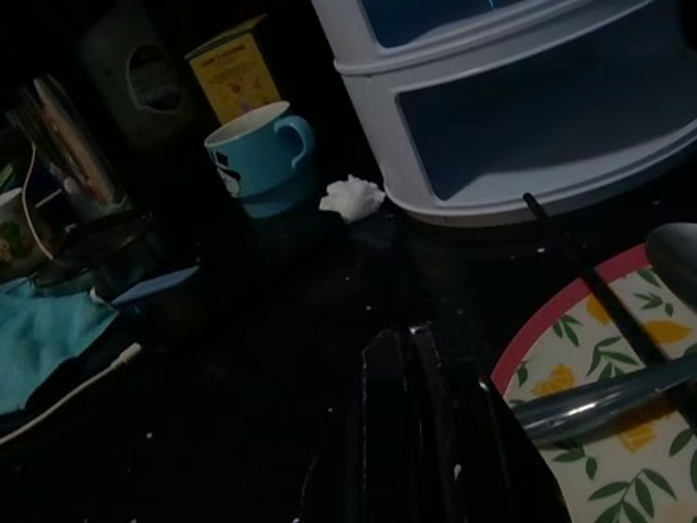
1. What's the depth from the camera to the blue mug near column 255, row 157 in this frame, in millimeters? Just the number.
558
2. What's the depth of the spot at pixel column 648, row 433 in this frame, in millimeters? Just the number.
211
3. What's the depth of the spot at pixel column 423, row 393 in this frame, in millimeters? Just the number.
84
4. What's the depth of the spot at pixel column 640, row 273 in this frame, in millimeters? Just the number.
276
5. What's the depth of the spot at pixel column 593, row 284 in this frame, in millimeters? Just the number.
278
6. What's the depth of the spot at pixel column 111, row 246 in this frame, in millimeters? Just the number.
622
